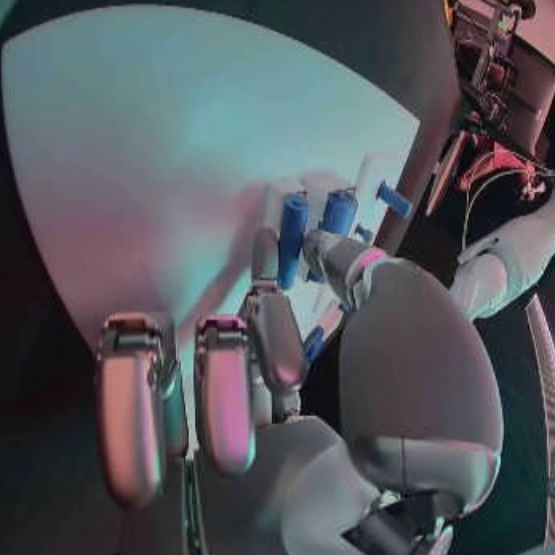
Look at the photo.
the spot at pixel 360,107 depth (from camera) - 6 inches
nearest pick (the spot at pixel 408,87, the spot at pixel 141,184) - the spot at pixel 141,184
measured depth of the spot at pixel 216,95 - 3 inches
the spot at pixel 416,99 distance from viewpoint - 8 inches
